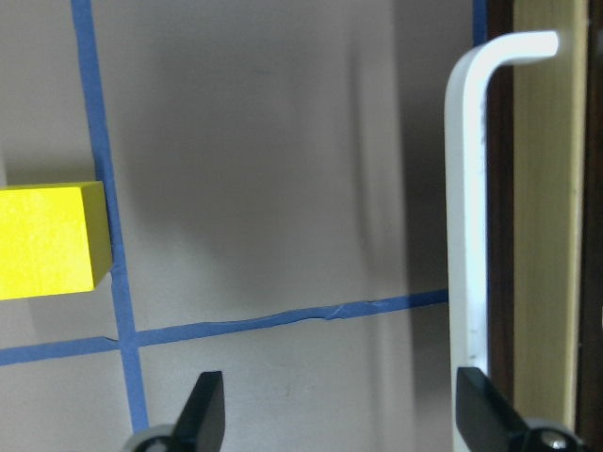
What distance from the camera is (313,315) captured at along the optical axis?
0.962 feet

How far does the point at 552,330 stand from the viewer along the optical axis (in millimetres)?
188

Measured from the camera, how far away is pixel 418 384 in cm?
32.1

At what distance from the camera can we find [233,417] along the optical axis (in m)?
0.292

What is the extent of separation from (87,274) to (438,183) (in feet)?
0.729

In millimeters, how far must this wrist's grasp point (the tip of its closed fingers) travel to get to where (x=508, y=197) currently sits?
119

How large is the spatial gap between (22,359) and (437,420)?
285mm

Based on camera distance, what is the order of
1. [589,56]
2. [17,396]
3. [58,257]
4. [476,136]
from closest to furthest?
[476,136] < [589,56] < [58,257] < [17,396]

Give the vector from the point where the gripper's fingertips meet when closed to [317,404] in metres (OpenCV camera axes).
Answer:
(-0.003, 0.066, 0.144)

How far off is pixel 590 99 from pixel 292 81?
15.9cm

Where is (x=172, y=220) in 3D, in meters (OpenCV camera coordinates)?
(-0.079, -0.004, 0.263)

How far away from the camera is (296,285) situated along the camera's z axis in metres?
0.287

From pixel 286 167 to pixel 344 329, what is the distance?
4.62 inches

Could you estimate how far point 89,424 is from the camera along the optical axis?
271mm

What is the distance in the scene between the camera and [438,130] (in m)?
0.293

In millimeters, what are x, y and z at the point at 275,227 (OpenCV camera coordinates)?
(-18, 0, 278)

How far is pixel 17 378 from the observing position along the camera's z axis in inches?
10.13

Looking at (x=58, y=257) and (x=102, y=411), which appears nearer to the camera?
(x=58, y=257)

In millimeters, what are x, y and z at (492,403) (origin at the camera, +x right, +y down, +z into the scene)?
(53, 49, 122)

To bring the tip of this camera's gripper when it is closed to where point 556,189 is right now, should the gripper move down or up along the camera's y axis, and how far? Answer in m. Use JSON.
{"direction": "up", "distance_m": 0.073}

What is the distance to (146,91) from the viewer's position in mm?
249

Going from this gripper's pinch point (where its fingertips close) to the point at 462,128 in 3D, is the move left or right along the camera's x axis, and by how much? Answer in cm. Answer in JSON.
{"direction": "right", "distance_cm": 3.6}

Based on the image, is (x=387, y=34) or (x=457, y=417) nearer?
(x=457, y=417)

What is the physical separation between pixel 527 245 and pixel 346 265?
121 millimetres

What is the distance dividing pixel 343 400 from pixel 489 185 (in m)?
0.186

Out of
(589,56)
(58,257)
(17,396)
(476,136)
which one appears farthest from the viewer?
(17,396)
